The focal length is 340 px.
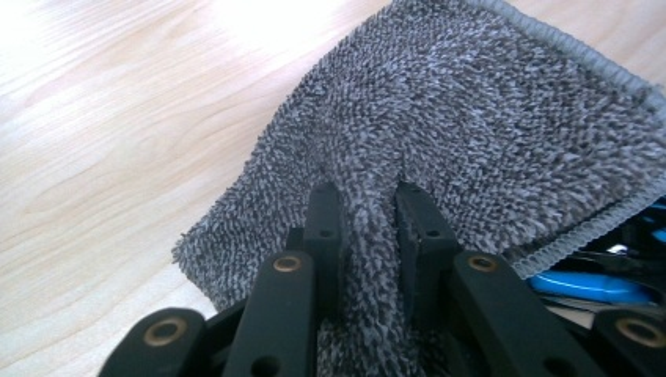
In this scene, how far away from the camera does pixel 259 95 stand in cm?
17.4

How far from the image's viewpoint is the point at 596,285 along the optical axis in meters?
0.093

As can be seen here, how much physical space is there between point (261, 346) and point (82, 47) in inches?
8.51

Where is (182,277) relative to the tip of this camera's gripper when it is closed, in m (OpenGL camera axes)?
(-0.072, -0.029, -0.028)

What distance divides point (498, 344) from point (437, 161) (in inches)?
2.63

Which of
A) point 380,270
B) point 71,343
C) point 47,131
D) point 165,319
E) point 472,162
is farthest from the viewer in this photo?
point 47,131

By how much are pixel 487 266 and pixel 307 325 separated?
3.9cm

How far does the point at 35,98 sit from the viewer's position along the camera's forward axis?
0.178 meters

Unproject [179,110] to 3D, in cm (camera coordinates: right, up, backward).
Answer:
(-7.8, 4.0, -17.2)

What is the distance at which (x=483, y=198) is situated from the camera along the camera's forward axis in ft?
0.323

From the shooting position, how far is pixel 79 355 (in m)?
0.132

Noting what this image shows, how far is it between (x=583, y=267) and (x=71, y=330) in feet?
0.601

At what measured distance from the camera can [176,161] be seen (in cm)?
16.2

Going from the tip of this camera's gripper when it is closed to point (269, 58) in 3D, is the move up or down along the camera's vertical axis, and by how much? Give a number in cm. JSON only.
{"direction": "up", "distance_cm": 7.7}

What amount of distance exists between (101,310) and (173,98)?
104 mm

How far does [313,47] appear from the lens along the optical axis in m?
0.184

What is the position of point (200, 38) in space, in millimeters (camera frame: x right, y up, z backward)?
(-74, 84, -189)

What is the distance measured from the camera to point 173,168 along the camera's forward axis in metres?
0.160

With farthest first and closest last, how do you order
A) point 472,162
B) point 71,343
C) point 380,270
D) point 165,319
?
point 71,343
point 472,162
point 380,270
point 165,319

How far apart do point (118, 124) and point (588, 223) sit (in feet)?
0.647

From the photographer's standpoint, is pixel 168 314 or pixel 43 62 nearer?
pixel 168 314

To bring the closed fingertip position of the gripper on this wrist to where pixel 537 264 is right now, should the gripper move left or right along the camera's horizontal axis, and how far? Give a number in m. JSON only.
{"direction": "right", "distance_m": 0.045}

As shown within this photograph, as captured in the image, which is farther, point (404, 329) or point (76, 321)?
point (76, 321)

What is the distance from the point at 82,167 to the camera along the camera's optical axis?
0.162 metres

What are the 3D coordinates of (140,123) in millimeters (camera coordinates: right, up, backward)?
(-97, 33, -170)

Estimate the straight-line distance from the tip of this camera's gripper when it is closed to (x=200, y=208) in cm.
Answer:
7.9

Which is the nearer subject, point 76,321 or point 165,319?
point 165,319
